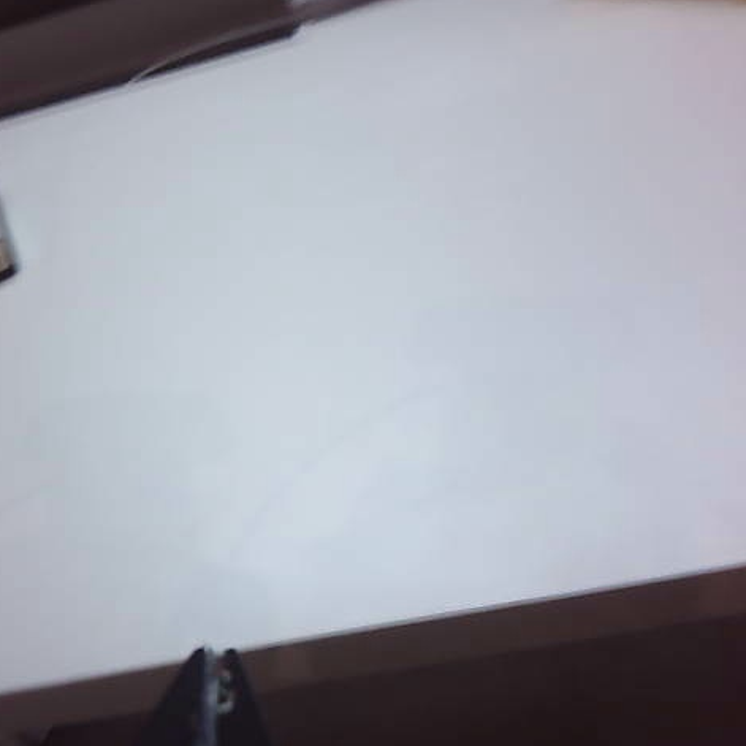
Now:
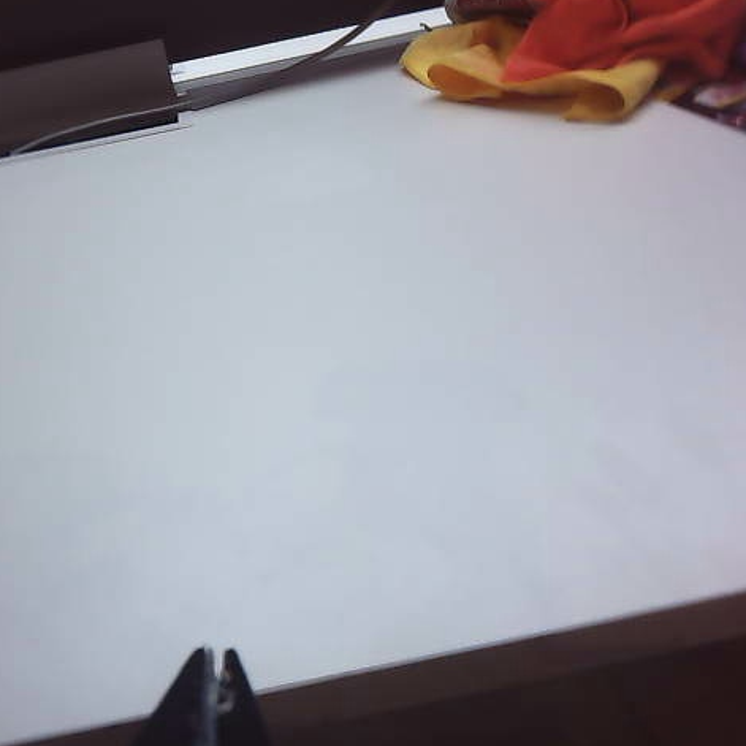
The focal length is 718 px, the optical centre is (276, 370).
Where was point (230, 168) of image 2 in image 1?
[353, 81]
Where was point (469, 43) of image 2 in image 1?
out of view
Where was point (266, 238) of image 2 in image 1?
[395, 154]
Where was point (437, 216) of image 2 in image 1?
[590, 120]
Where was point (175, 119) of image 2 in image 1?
[293, 32]
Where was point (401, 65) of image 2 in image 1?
out of view
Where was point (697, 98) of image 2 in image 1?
out of view
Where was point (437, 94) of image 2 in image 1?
out of view
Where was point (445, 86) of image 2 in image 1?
out of view
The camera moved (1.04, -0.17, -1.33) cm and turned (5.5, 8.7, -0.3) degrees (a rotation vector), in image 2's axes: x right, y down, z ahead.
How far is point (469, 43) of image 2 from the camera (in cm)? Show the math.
In image 1: out of view, so can't triangulate
Depth by eye: about 63.0 cm
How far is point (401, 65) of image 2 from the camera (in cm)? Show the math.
In image 1: out of view, so can't triangulate
Depth by eye: about 69.1 cm
